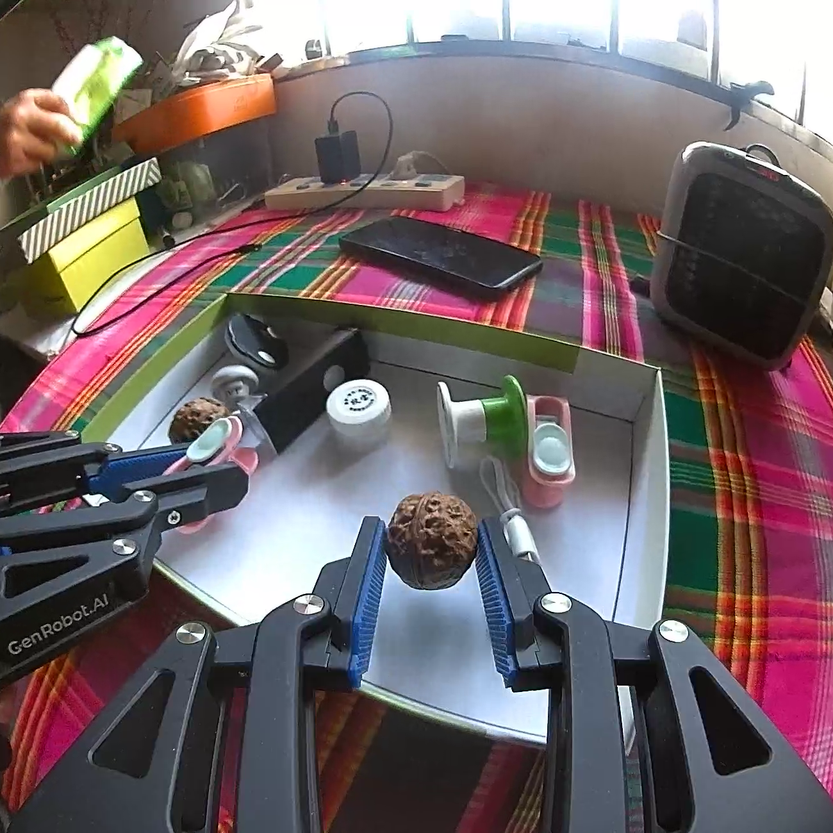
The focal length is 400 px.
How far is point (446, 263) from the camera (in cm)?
26.3
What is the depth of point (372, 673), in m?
0.110
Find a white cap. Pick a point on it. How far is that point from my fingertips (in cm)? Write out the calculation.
Where the fingertips would meet: pixel (429, 538), depth ≈ 12.9 cm
White cap: pixel (359, 403), depth ≈ 16.2 cm
Forward = object depth - fingertip depth = 16.2 - 12.9 = 3.3 cm
Right of the fingertips ≈ -2.8 cm
Down from the fingertips ≈ -4.7 cm
Total distance = √(forward² + right² + down²) = √(3.3² + (-2.8)² + (-4.7)²) = 6.4 cm
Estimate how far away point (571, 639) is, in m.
0.065
